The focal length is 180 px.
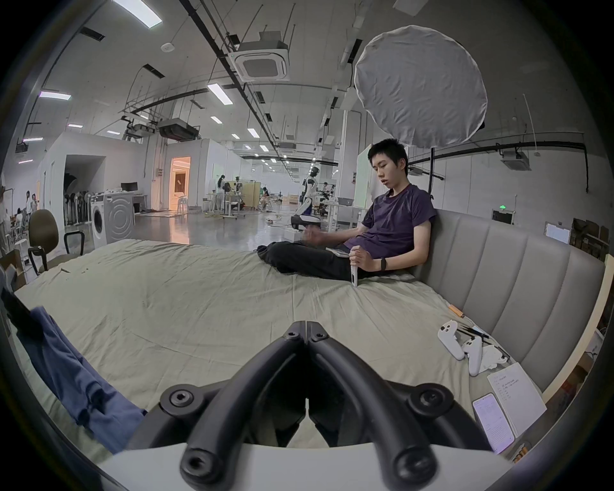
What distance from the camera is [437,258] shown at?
0.657 m

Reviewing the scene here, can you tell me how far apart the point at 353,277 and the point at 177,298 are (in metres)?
0.663

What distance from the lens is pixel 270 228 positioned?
4.411 metres

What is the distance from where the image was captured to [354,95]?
316.3 cm

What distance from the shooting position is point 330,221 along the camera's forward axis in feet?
15.161

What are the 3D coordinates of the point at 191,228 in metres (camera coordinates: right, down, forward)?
(-2.830, -0.436, 3.865)

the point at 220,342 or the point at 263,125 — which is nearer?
the point at 220,342

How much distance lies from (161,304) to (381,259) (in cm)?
82.2

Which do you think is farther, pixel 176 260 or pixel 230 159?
pixel 230 159

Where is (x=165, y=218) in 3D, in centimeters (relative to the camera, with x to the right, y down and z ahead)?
(-457.6, -87.4, 466.6)

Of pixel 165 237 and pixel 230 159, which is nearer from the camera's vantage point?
pixel 165 237

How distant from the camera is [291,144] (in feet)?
22.774

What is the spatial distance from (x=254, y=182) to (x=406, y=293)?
22.984 ft

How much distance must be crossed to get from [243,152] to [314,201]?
476.8cm

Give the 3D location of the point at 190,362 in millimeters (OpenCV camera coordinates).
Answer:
(-237, 237, 266)

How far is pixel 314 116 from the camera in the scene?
244.30 inches

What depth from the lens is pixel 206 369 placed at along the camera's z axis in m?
0.265

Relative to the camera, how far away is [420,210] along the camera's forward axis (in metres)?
0.682

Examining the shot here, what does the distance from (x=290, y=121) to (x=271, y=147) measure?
57.45 inches

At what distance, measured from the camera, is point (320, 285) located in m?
0.687

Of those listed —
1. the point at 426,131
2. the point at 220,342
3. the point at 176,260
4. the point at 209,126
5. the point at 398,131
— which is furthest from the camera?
the point at 209,126

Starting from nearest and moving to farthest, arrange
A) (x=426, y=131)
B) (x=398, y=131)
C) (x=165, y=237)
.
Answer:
(x=426, y=131) < (x=398, y=131) < (x=165, y=237)

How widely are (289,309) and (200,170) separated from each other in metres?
7.448
